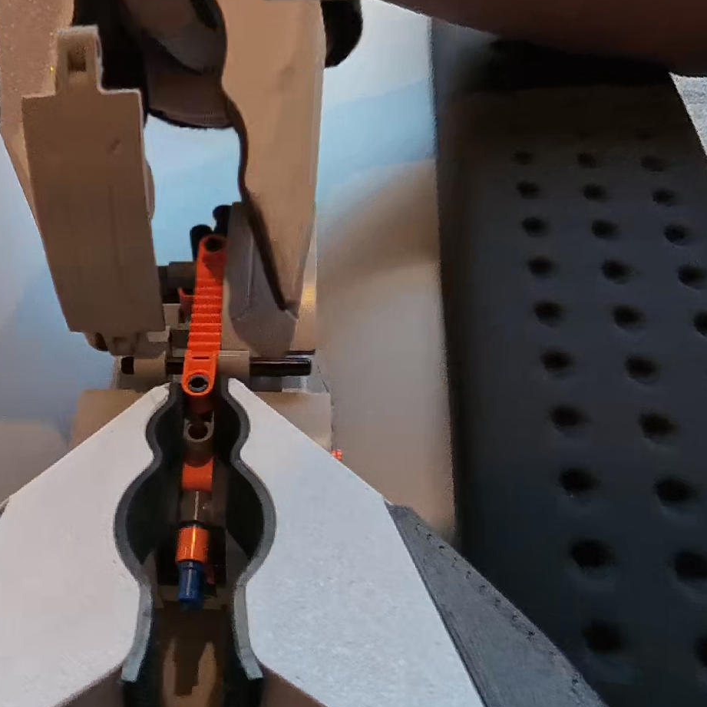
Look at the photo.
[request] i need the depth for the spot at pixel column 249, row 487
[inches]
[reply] It's about 3.8 in away.
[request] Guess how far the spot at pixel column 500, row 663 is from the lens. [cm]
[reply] About 7.3 cm.
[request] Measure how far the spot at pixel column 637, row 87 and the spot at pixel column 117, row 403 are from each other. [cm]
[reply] 27.5 cm or so.
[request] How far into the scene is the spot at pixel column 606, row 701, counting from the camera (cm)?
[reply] The camera is 14.7 cm from the spot at pixel column 606, row 701.
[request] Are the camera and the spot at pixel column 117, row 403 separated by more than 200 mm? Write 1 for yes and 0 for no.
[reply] 0
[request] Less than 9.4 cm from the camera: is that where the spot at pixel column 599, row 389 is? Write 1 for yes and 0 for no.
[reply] 0
